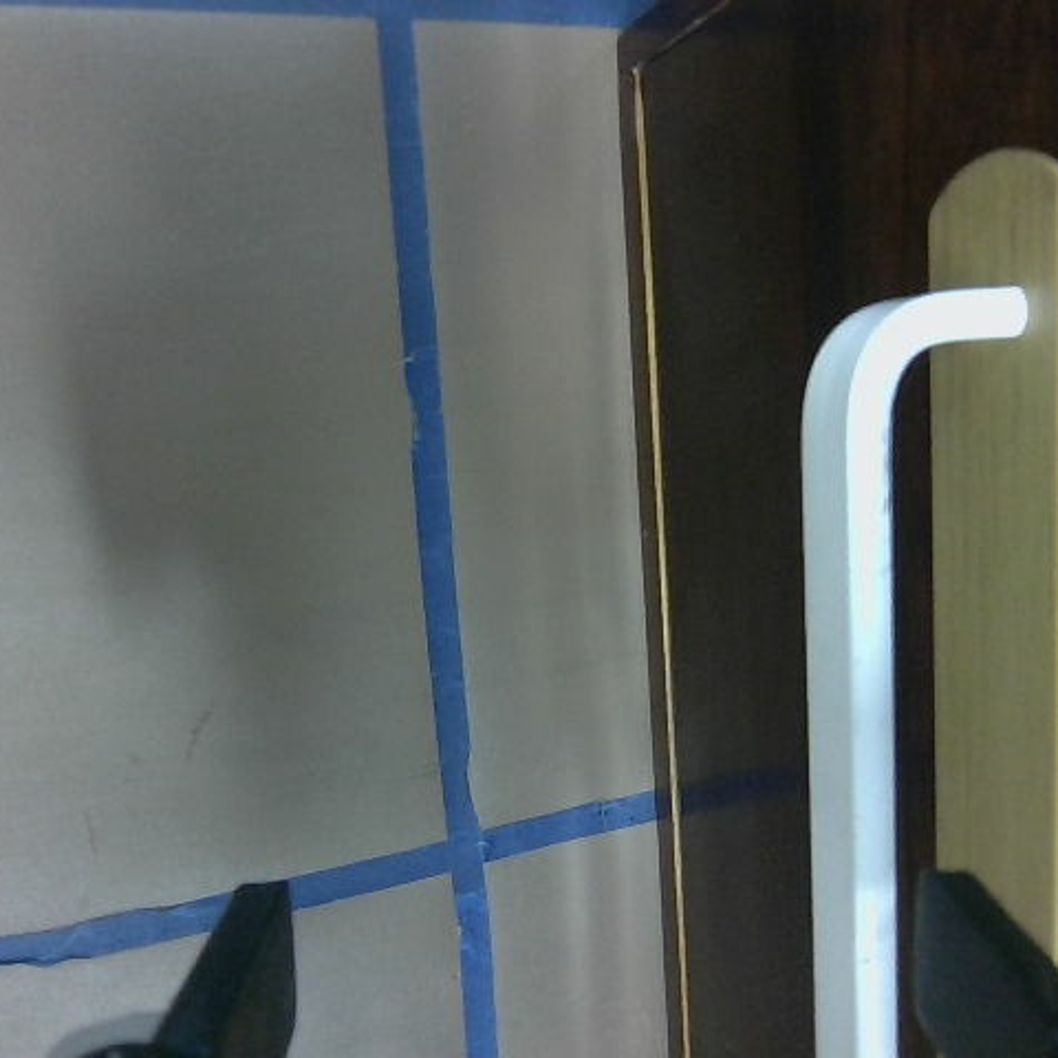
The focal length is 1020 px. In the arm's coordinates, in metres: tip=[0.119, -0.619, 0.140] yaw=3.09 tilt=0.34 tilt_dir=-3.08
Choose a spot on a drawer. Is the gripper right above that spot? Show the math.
Drawer: pixel (732, 441)
Where the gripper would land: (403, 699)
Error right in the image ≈ 0.072 m
Error up in the image ≈ 0.073 m
Image right, in the arm's axes = (cos(yaw), sin(yaw)) = (cos(3.09), sin(3.09)) = (-0.999, 0.052)
Image up, in the arm's axes = (-sin(yaw), cos(yaw)) = (-0.052, -0.999)
Move = error right * image right + error up * image up = 0.072 * (-0.999, 0.052) + 0.073 * (-0.052, -0.999) = (-0.076, -0.069) m
Goal = tip + move = (0.119, -0.619) + (-0.076, -0.069) = (0.043, -0.688) m
Length of the move = sqrt((-0.076)^2 + (-0.069)^2) = 0.103 m
Lined up (within 0.02 m)? 0.103 >= 0.02, so no
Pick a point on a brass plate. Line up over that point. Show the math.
Brass plate: pixel (1010, 549)
Where the gripper would land: (403, 699)
Error right in the image ≈ 0.062 m
Error up in the image ≈ 0.054 m
Image right, in the arm's axes = (cos(yaw), sin(yaw)) = (cos(3.09), sin(3.09)) = (-0.999, 0.052)
Image up, in the arm's axes = (-sin(yaw), cos(yaw)) = (-0.052, -0.999)
Move = error right * image right + error up * image up = 0.062 * (-0.999, 0.052) + 0.054 * (-0.052, -0.999) = (-0.065, -0.051) m
Goal = tip + move = (0.119, -0.619) + (-0.065, -0.051) = (0.054, -0.670) m
Length of the move = sqrt((-0.065)^2 + (-0.051)^2) = 0.083 m
Lined up before the move (within 0.02 m)? 0.083 >= 0.02, so no
